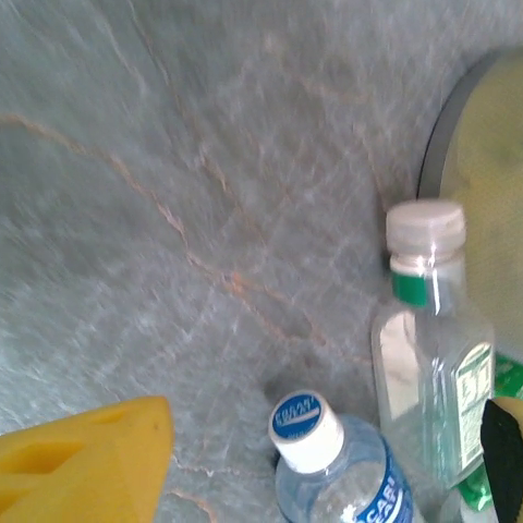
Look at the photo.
What is the depth gap between the gripper fingertips and the white cap at (305, 429), along the approach direction only?
Answer:
Estimated 6.8 cm.
tcp to the bottle at (430, 337) along the approach axis, how far
Answer:
That'd be 11.6 cm.
Find the gripper displacement, left-right and up-down in the camera view, that aligns it with the white cap at (305, 429).
Answer:
About 0.8 cm to the left and 7.7 cm down.
How far is the bottle at (430, 337) displaced sideways from the gripper fingers?
Answer:
Roughly 5.6 cm to the right for the bottle at (430, 337).
